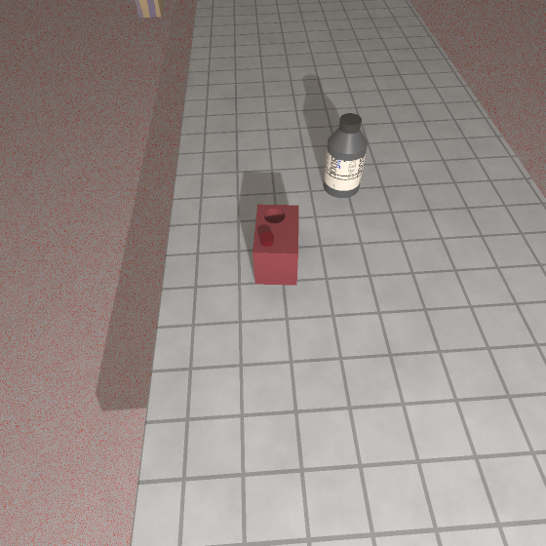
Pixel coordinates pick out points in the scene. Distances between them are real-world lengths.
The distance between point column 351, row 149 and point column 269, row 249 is 20.0 cm.
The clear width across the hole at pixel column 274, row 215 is 2.8 cm.
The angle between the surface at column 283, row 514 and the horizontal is 0°.
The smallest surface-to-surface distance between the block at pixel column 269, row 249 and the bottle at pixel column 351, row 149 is 10.4 cm.
